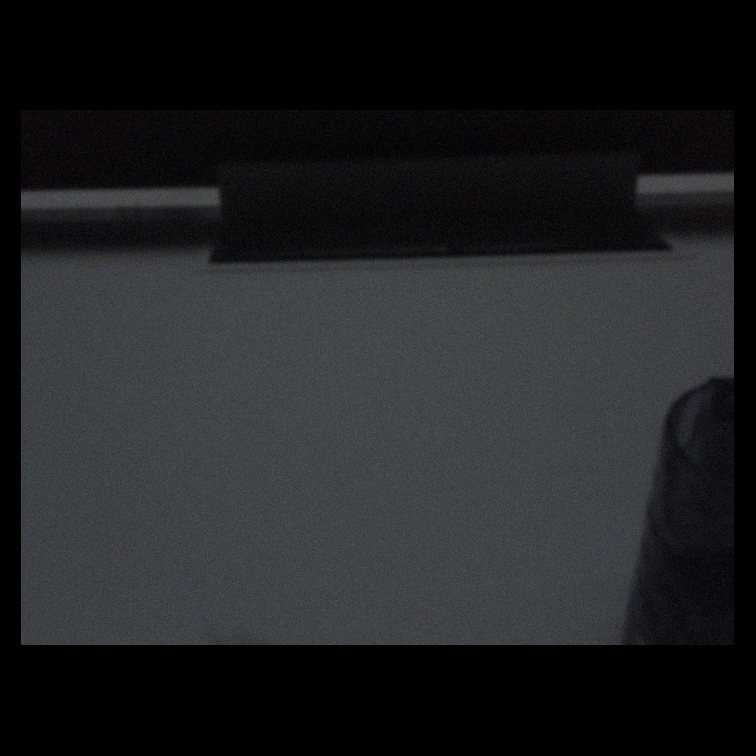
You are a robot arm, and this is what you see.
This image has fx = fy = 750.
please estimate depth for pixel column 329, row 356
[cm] It's about 46.3 cm away.
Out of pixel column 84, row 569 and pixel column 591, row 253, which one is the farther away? That would be pixel column 591, row 253.
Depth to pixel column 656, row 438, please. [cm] The depth is 39.2 cm.
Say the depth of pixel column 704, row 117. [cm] Approximately 66.2 cm.
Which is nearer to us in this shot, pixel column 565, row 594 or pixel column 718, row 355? Looks like pixel column 565, row 594.
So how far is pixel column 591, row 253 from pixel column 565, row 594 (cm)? Around 36.4 cm.
